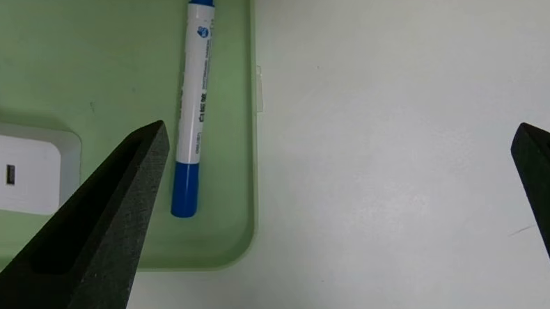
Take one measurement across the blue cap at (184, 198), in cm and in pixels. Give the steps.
True size ≈ 3.7 cm
Endpoints: (183, 217), (186, 164)
Size in the image = √((186 − 183)² + (217 − 164)²) = 53 px
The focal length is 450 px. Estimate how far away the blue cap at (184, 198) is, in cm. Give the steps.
Depth = focal length × true size / size in the image = 450 × 3.7 / 53 = 31.4 cm
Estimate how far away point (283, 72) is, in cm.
30.1
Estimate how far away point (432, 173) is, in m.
0.32
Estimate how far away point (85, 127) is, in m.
0.30
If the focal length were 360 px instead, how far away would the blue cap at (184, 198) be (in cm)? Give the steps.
Depth = focal length × true size / size in the image = 360 × 3.7 / 53 = 25.1 cm
